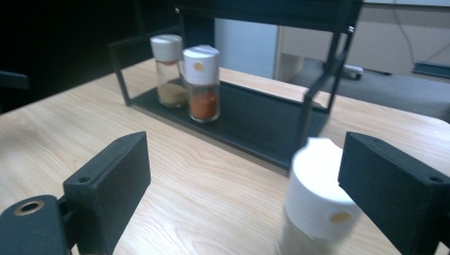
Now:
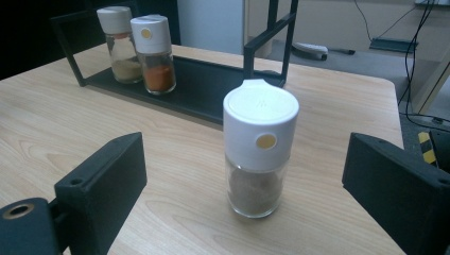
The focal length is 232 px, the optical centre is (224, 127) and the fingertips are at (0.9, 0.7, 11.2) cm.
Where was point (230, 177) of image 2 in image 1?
[286, 233]
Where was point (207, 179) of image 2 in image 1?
[254, 223]
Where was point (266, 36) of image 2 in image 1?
[322, 81]
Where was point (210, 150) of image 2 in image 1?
[256, 189]
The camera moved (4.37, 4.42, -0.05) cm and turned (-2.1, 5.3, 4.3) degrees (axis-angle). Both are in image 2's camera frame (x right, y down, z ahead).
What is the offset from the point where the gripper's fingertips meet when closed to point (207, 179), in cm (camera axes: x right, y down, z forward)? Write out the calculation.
Same point in image 1: (254, 223)
Lens distortion: small
Without the rotation = (254, 223) rotated by (2.1, -5.3, -4.3) degrees = (239, 211)
Parallax in x = 239 − 207 = 32 px
Pixels from centre = 239 − 224 = 15 px
Depth = (focal length × move right − pixels from centre × move ahead) / parallax = (232 × 4.37 − 15 × (-0.05)) / 32 = (1013.84 − (-0.75)) / 32 = 1014.59 / 32 = 31.7 cm
Right of the camera = (x − centre x) × depth / focal length = (207 − 224) × 31.7 / 232 = -2.3 cm
Down from the camera = (y − centre y) × depth / focal length = (179 − 127) × 31.7 / 232 = 7.1 cm
From the fingertips = (right, down, depth) − fingertips = (-2.3, 7.1, 31.7) − (0.9, 0.7, 11.2) = (-3.2, 6.4, 20.5) cm
Between the fingers? no
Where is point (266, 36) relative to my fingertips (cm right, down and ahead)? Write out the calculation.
Same point in image 1: (322, 81)
Lens distortion: small
Without the rotation = (322, 81) rotated by (2.1, -5.3, -4.3) degrees = (294, 67)
Parallax in y = 67 − 36 = 31 px
Pixels from centre = 67 − 127 = -60 px
Depth = (focal length × move down − pixels from centre × move ahead) / parallax = (232 × 4.42 − (-60) × (-0.05)) / 31 = (1025.44 − 3) / 31 = 1022.44 / 31 = 33.0 cm
Right of the camera = (x − centre x) × depth / focal length = (266 − 224) × 33.0 / 232 = 6.0 cm
Down from the camera = (y − centre y) × depth / focal length = (36 − 127) × 33.0 / 232 = -12.9 cm
From the fingertips = (right, down, depth) − fingertips = (6.0, -12.9, 33.0) − (0.9, 0.7, 11.2) = (5.1, -13.6, 21.8) cm
Between the fingers? no
